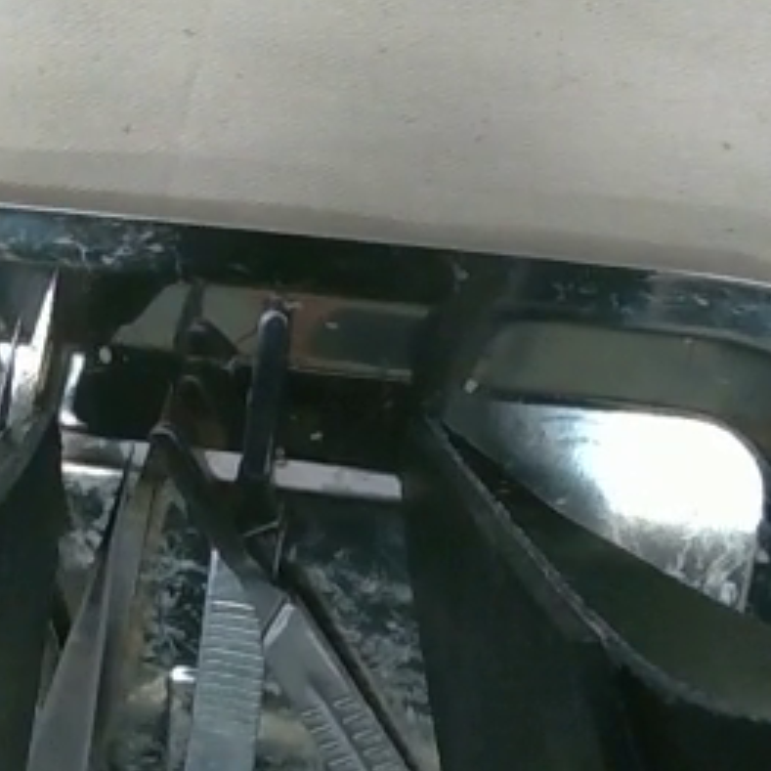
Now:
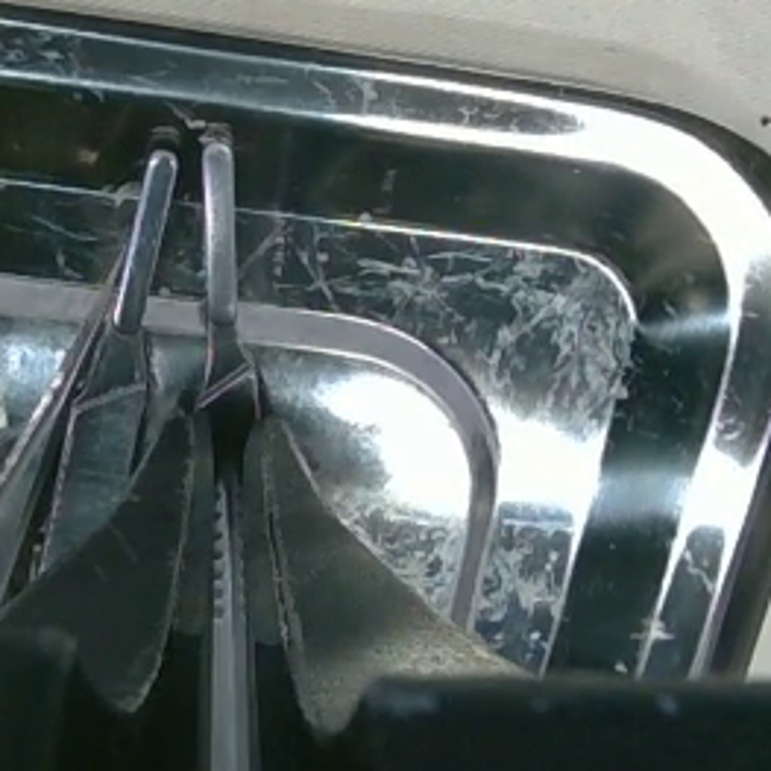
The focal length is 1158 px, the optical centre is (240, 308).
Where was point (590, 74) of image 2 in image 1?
[705, 261]
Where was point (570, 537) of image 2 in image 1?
hidden
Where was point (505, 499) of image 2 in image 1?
hidden
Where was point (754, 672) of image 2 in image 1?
on the gripper
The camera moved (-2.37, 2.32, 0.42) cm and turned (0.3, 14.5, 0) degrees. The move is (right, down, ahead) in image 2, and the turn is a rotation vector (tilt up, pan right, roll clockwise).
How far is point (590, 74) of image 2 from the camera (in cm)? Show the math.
Same point in image 1: (705, 261)
Lens distortion: small
Without the rotation = (705, 261) rotated by (-0.3, -14.5, 0) degrees = (390, 270)
Shift in x = 390 - 590 = -200 px
Pixels from centre = 390 - 240 = 150 px
Depth = (focal length * move right - pixels from centre * move ahead) / shift = (1158 * (-2.37) - 150 * 0.42) / (-200) = (-2744.46 - 63) / (-200) = -2807.46 / (-200) = 14.0 cm
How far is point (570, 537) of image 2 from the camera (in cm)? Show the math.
Same point in image 1: hidden, so can't triangulate
Depth ≈ 16.1 cm
